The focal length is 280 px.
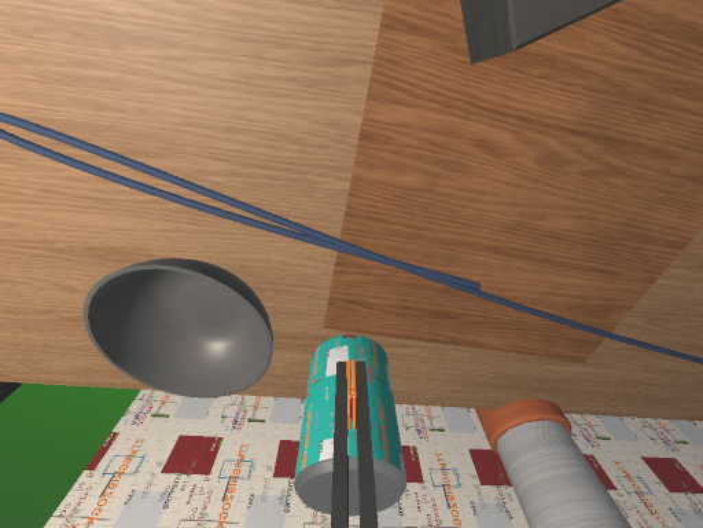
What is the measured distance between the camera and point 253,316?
0.238 metres

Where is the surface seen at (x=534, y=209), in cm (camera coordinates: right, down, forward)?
(13.2, -3.9, 20.2)

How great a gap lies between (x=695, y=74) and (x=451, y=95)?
0.140m

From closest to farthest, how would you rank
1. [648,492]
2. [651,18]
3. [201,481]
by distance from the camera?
[651,18] < [201,481] < [648,492]

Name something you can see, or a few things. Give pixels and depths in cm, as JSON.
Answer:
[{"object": "can", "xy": [323, 420], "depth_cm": 19.1}, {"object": "bowl", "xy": [180, 327], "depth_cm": 24.5}]

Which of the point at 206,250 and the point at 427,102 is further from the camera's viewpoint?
the point at 206,250

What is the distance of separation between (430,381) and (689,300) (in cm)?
23.8

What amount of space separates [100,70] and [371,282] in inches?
8.40

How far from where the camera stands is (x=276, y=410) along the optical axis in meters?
0.633

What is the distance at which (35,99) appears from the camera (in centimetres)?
16.5

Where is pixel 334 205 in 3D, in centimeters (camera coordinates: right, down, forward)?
(-1.2, -4.1, 19.9)

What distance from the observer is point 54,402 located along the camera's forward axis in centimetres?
176.4

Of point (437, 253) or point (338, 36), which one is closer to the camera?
point (338, 36)

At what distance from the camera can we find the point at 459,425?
64.9 cm

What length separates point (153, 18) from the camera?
0.484 feet

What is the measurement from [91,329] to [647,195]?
0.397 metres

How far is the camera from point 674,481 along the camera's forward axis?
0.594 meters

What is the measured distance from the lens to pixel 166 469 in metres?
0.515
